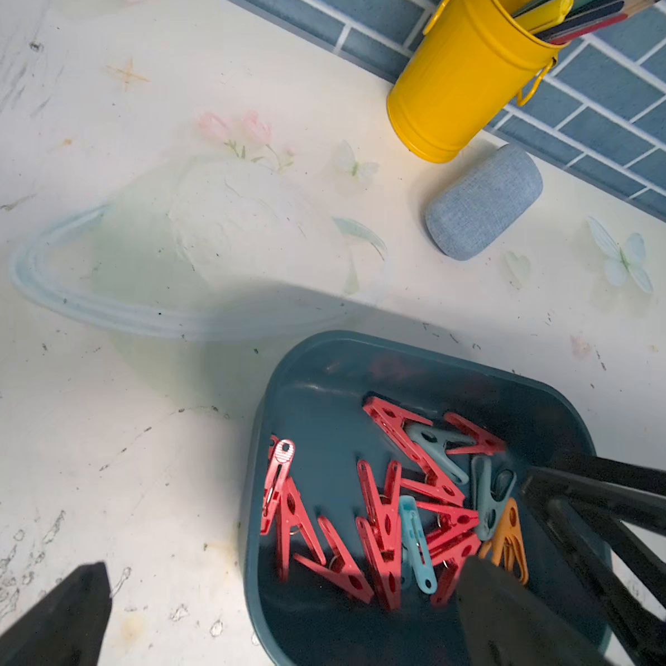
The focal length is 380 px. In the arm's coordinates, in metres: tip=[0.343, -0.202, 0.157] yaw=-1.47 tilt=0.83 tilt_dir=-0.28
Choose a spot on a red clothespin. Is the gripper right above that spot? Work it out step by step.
Red clothespin: pixel (341, 571)
Where the gripper would land: (192, 510)
Offset right in the picture ≈ 0.092 m
Offset up in the picture ≈ -0.036 m
Picture right, in the arm's axes = (cos(yaw), sin(yaw)) = (cos(-1.47), sin(-1.47)) = (0.101, -0.995)
Picture up, in the arm's axes = (-sin(yaw), cos(yaw)) = (0.995, 0.101)
Move = offset right · picture right + offset up · picture up = 0.092 · (0.101, -0.995) + (-0.036) · (0.995, 0.101) = (-0.027, -0.095) m
Goal = tip + move = (0.343, -0.202) + (-0.027, -0.095) = (0.316, -0.297) m
Length of the move = √((-0.027)² + (-0.095)²) = 0.099 m
Lined up (within 0.02 m)? 0.099 ≥ 0.02, so no
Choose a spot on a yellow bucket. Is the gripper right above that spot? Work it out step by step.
Yellow bucket: pixel (479, 57)
Where the gripper would land: (192, 510)
Offset right in the picture ≈ 0.179 m
Offset up in the picture ≈ 0.303 m
Picture right, in the arm's axes = (cos(yaw), sin(yaw)) = (cos(-1.47), sin(-1.47)) = (0.101, -0.995)
Picture up, in the arm's axes = (-sin(yaw), cos(yaw)) = (0.995, 0.101)
Move = offset right · picture right + offset up · picture up = 0.179 · (0.101, -0.995) + 0.303 · (0.995, 0.101) = (0.320, -0.148) m
Goal = tip + move = (0.343, -0.202) + (0.320, -0.148) = (0.663, -0.350) m
Length of the move = √(0.320² + (-0.148)²) = 0.353 m
Lined up (within 0.02 m)? 0.353 ≥ 0.02, so no
